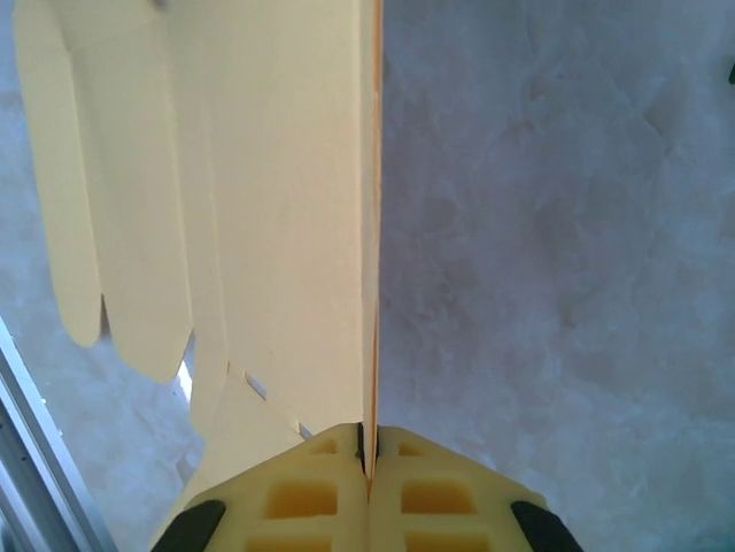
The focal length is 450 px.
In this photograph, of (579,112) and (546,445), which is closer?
(579,112)

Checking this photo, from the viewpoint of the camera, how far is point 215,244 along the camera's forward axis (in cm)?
22.1

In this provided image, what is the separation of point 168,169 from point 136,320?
97mm

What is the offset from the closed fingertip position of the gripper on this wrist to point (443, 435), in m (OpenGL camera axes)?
(0.054, -0.075, -0.229)

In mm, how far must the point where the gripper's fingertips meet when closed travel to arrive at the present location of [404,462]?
21

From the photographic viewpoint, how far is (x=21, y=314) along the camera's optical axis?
294 mm

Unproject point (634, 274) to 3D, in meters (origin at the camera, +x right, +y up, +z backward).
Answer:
(0.182, 0.005, -0.307)

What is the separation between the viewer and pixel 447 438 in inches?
12.71

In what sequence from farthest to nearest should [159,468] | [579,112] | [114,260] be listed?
1. [159,468]
2. [579,112]
3. [114,260]

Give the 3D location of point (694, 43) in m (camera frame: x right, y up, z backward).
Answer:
(0.205, 0.149, -0.281)

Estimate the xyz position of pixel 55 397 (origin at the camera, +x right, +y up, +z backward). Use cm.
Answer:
(-21.3, -7.9, -30.4)

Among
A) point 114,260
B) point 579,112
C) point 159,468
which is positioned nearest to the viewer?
point 114,260

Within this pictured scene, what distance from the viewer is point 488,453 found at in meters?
0.326

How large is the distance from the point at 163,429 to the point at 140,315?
3.67 inches

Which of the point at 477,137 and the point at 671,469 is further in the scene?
the point at 671,469

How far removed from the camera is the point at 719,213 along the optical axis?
30.1cm

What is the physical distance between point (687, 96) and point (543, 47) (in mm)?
100

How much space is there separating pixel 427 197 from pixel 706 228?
192mm

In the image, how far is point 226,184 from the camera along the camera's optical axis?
20.5cm

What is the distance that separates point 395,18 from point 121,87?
162mm

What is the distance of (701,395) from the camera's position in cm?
32.5

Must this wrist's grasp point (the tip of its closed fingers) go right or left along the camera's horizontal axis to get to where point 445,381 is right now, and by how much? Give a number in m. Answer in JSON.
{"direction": "right", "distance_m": 0.053}

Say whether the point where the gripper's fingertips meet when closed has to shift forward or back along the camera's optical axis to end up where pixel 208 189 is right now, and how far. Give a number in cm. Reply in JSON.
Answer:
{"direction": "forward", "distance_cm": 12.3}

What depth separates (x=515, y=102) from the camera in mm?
284

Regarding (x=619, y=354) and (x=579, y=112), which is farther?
(x=619, y=354)

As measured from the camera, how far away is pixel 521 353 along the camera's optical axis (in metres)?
0.314

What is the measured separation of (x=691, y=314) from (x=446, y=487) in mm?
325
